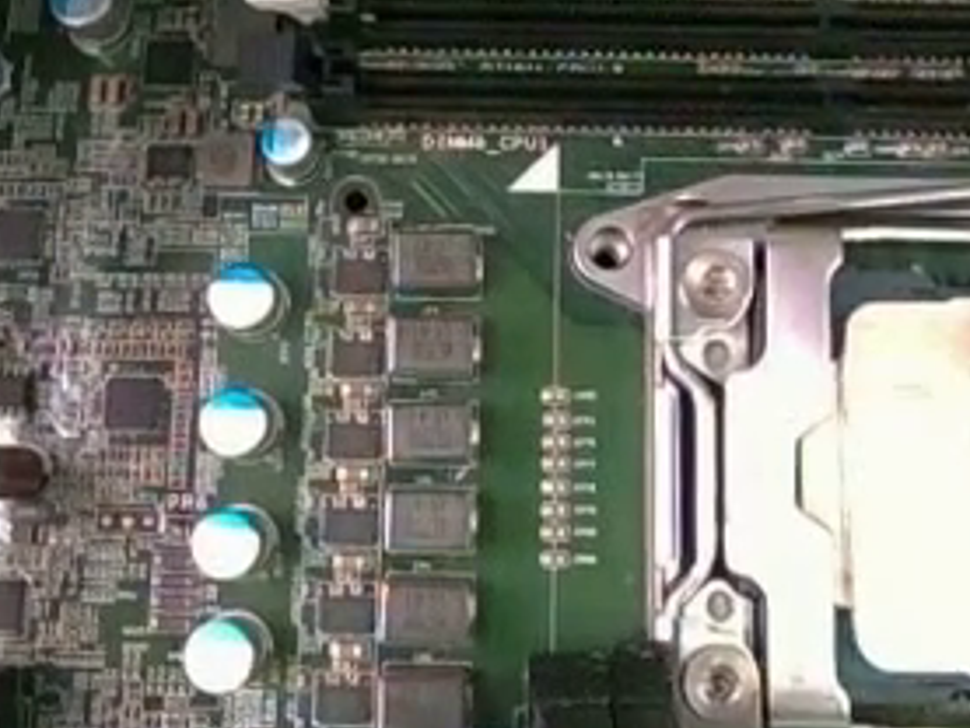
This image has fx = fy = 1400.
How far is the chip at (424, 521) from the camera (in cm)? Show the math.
Physical size ≈ 1.1 cm
Edge pixels: (383, 521), (474, 521)
Apparent size = 474 - 383 = 91 px
Depth = focal length × physical size / apparent size = 1400 × 1.1 / 91 = 16.9 cm
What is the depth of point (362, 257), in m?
0.17
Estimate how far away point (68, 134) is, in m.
0.18
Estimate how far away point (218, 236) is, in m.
0.17
